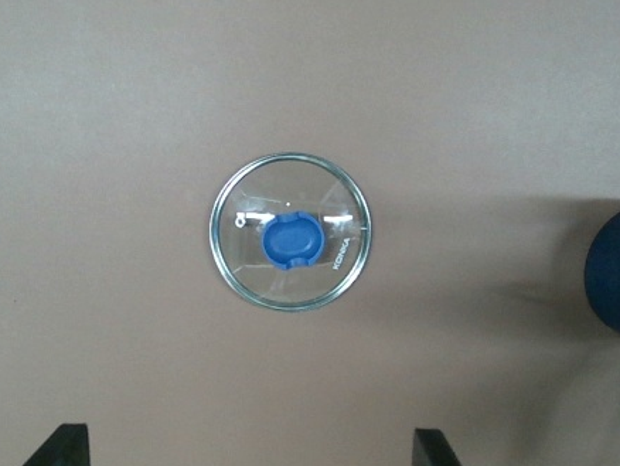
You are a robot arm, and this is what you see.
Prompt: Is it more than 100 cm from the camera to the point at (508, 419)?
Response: no

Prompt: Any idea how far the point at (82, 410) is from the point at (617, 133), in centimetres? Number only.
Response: 67.0

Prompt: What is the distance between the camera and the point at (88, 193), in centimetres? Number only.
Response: 57.8

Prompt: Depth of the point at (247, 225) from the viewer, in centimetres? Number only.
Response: 59.5

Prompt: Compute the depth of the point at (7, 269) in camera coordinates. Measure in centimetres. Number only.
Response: 58.4

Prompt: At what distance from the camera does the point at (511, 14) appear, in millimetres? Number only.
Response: 582

